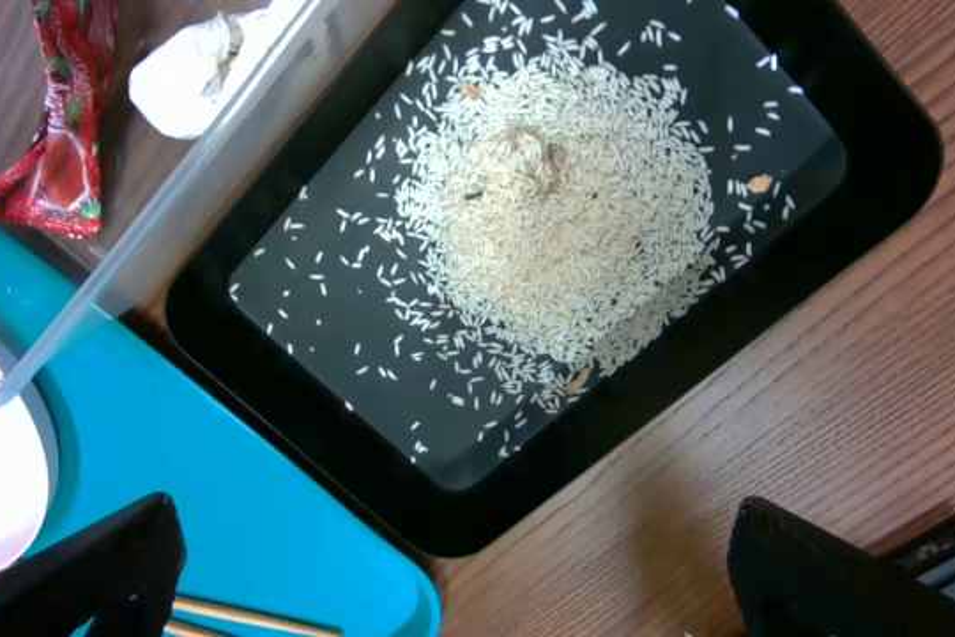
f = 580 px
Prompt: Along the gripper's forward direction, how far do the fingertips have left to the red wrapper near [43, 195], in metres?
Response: That'd be 0.190 metres.

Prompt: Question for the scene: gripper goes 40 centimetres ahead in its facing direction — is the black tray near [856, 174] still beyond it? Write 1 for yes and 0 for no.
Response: 0

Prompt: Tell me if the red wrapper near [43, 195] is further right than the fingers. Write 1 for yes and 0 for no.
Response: 0

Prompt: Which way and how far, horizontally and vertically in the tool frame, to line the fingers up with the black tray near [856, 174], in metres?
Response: The gripper should go 0.169 metres to the right and 0.026 metres up.

